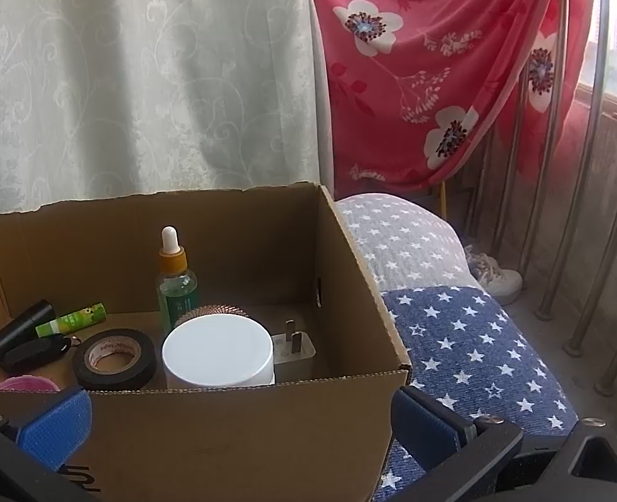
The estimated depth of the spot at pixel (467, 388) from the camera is 0.327 metres.
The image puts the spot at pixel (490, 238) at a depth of 1.417 metres.
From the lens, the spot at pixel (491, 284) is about 1.180 metres away.
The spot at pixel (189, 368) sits 0.192 metres from the camera.
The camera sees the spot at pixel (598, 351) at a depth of 0.975 metres.
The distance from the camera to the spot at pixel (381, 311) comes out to 0.224 metres.
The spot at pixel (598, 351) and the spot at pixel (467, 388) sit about 0.893 metres from each other.
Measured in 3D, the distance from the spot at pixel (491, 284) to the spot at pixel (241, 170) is 0.711 metres.
